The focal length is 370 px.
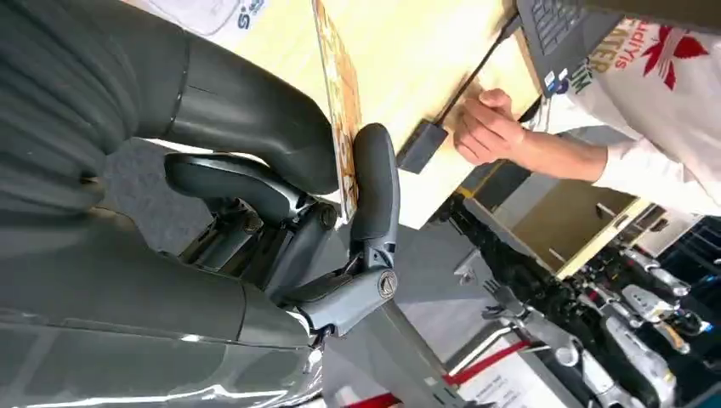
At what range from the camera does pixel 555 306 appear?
1808mm

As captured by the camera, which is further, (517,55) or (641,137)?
(641,137)

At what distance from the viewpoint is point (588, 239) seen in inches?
90.84

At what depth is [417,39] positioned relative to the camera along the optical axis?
365mm

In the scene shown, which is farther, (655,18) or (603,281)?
(603,281)

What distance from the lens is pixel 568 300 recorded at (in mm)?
1849

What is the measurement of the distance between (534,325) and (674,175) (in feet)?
4.29

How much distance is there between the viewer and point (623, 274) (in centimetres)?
388.3

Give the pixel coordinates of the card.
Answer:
(340, 94)

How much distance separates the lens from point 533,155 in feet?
1.92

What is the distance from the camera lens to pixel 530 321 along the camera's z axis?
5.793 ft

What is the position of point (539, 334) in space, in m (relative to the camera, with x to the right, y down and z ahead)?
(0.838, 0.601, 1.717)

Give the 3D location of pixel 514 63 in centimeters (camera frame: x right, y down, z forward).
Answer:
(20.0, -18.7, 47.5)

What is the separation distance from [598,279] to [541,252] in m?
2.27

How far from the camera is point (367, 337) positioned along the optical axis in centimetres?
137.2

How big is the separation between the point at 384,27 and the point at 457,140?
0.18 metres

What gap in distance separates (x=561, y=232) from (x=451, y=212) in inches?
30.00

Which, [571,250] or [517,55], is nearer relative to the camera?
[517,55]
